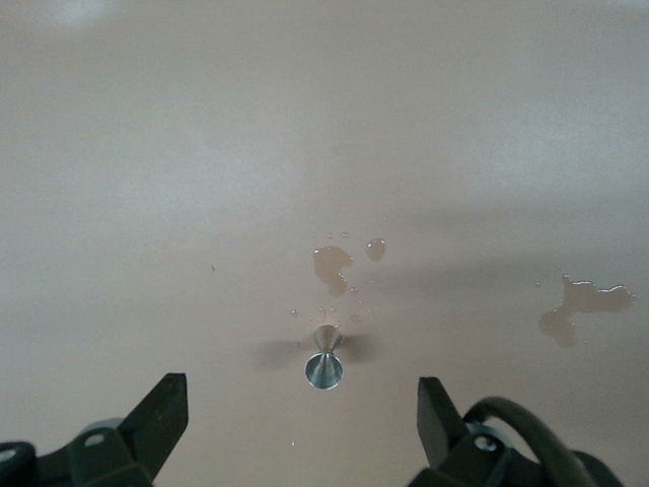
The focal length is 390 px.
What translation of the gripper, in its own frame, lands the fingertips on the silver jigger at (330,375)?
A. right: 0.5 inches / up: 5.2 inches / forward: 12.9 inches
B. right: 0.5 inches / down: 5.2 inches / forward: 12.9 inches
B
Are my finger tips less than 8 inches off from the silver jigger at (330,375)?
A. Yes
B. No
B
